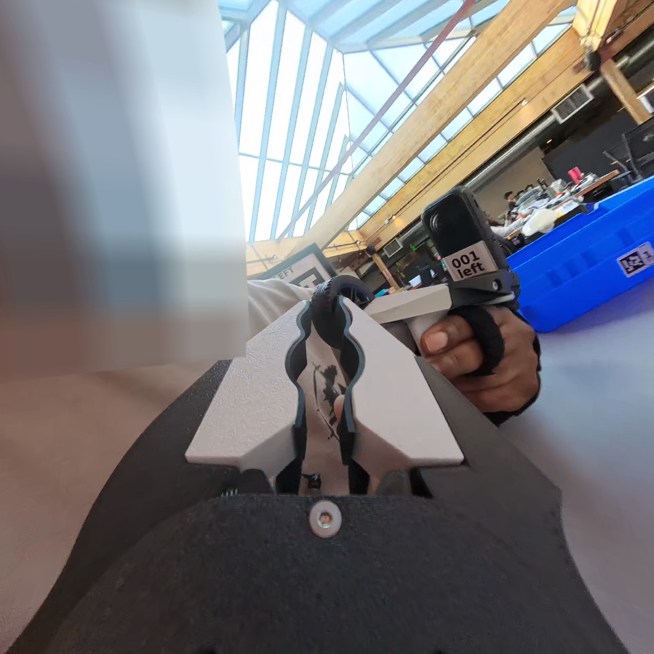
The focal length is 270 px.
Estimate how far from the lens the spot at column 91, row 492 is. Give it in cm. ~17.2 cm
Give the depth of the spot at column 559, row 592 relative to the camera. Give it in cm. ~4.4 cm
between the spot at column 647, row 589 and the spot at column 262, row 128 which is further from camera the spot at column 262, row 128
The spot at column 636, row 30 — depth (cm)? ~462.1 cm
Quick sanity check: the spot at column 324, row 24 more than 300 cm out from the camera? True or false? true
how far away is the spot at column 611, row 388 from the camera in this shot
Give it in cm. ~22.5 cm
